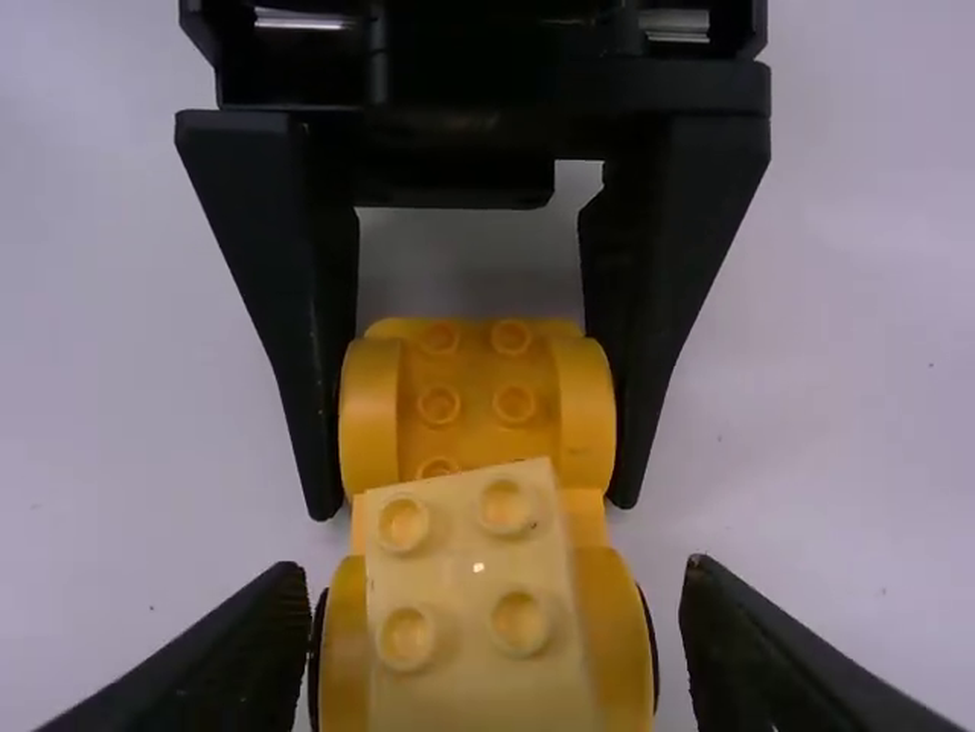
Prompt: How far is the yellow block @ (442, 397) in front of your fingers, counting only the gripper's forward direction, in cm?
Response: 4.0 centimetres

Prompt: Which direction, left or right, aligns the end effector with the yellow block @ (442, 397)?
Response: left

Prompt: Would you say the end effector should go up or down, in its camera view, to point directly at the yellow block @ (442, 397)?
Response: up

